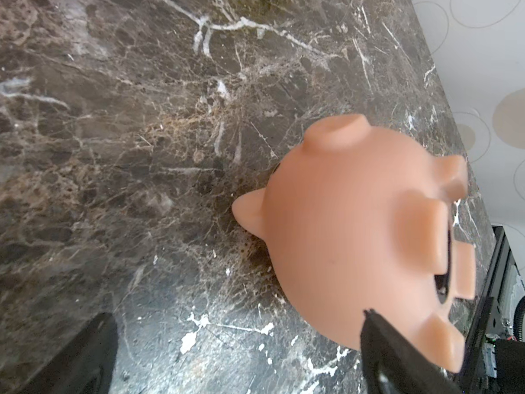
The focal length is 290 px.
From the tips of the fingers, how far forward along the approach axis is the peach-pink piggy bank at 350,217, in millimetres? 40 millimetres
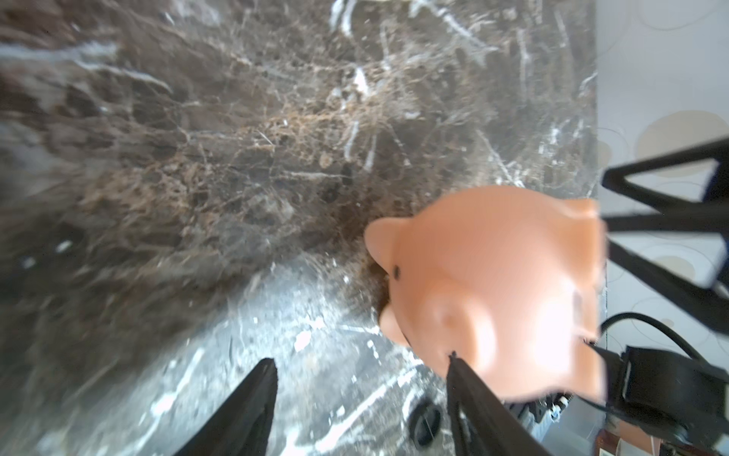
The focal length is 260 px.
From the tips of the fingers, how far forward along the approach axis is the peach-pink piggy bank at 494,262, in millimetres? 28 millimetres
